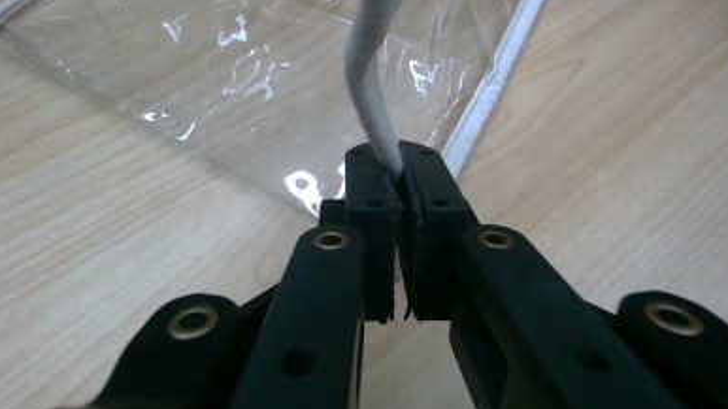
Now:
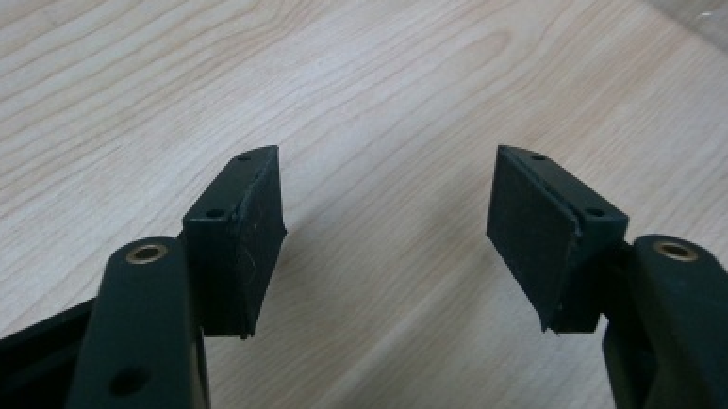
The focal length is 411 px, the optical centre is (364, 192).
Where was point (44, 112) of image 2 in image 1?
[157, 160]
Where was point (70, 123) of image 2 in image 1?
[176, 170]
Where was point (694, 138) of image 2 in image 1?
[660, 200]
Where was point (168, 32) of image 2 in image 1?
[248, 103]
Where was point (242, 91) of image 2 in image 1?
[301, 150]
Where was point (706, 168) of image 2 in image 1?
[668, 225]
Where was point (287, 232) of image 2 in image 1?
hidden
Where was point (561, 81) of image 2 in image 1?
[551, 150]
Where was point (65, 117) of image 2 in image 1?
[172, 165]
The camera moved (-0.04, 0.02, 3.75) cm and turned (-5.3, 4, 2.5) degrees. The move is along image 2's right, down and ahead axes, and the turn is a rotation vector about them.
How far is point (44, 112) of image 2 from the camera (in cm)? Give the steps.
Same point in image 1: (157, 160)
Lens distortion: small
With the camera's turn undone = (157, 160) rotated by (5.3, -4, -2.5) degrees = (115, 130)
Disparity in x = 115 - 44 = 71 px
Pixels from centre = 115 - 364 = -249 px
Depth = (focal length × move right - pixels from centre × move ahead) / disparity = (411 × (-0.04) - (-249) × 3.75) / 71 = (-16.44 - (-933.75)) / 71 = 917.31 / 71 = 12.9 cm
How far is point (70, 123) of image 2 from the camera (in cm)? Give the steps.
Same point in image 1: (176, 170)
Lens distortion: small
With the camera's turn undone = (176, 170) rotated by (5.3, -4, -2.5) degrees = (137, 139)
Disparity in x = 137 - 70 = 67 px
Pixels from centre = 137 - 364 = -227 px
Depth = (focal length × move right - pixels from centre × move ahead) / disparity = (411 × (-0.04) - (-227) × 3.75) / 67 = (-16.44 - (-851.25)) / 67 = 834.81 / 67 = 12.5 cm
